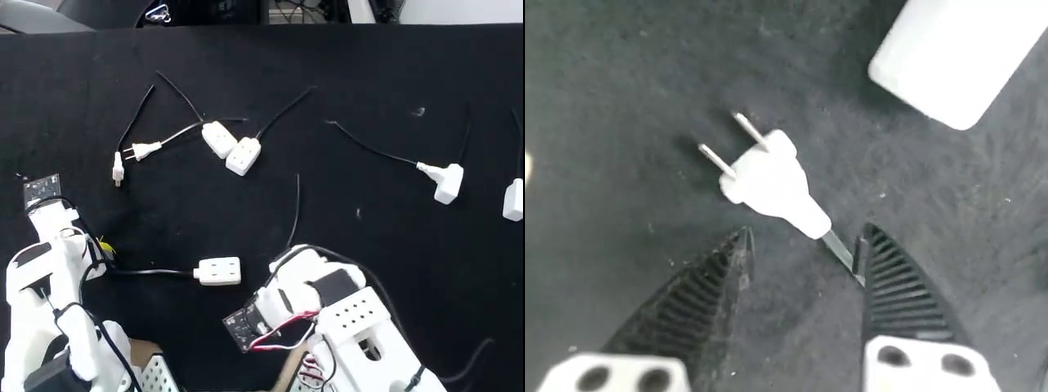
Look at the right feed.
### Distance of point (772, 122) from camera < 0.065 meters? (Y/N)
N.

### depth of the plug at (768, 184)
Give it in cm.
11.2 centimeters.

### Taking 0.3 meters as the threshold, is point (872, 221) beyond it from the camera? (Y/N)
N.

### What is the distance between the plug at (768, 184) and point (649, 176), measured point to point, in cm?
3.4 centimeters.

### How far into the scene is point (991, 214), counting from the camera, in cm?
16.9 centimeters.

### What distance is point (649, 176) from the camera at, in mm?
106 millimeters.

